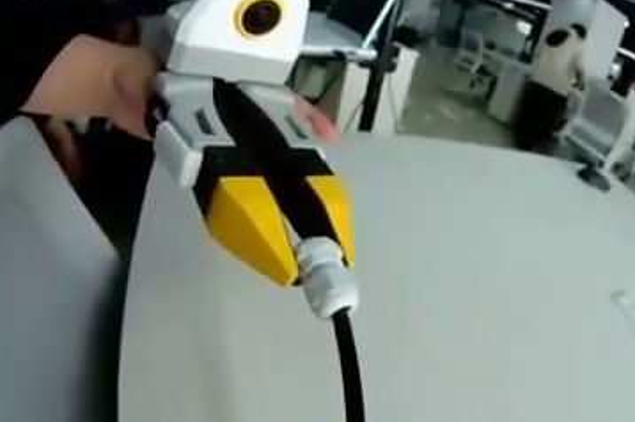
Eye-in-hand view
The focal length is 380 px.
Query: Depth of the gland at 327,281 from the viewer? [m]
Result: 0.139
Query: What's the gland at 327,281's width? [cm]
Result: 1.9
